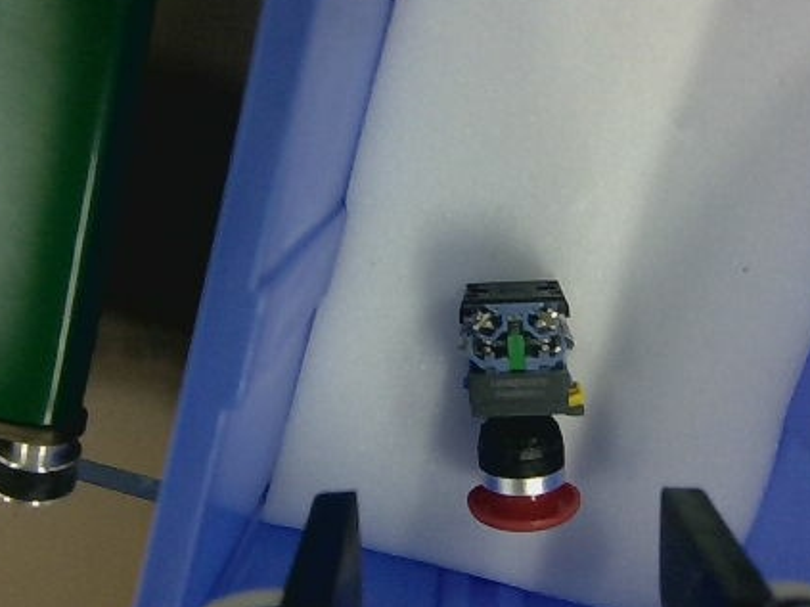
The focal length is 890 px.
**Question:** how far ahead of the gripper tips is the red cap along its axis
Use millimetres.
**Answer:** about 125 millimetres

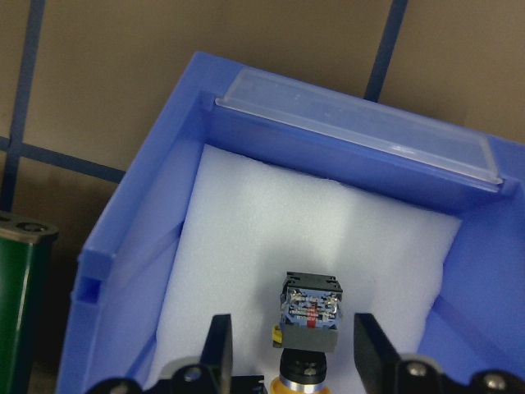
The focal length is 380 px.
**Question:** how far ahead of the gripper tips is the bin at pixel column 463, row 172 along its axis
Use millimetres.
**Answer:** about 52 millimetres

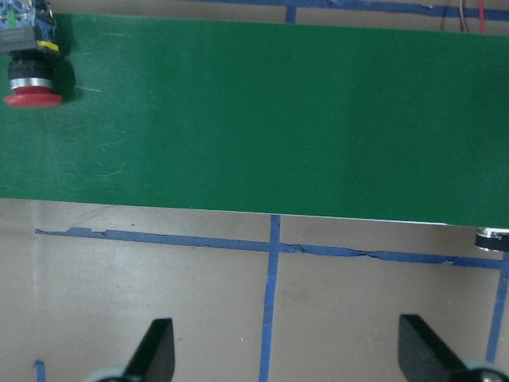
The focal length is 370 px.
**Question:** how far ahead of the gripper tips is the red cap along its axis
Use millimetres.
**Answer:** about 134 millimetres

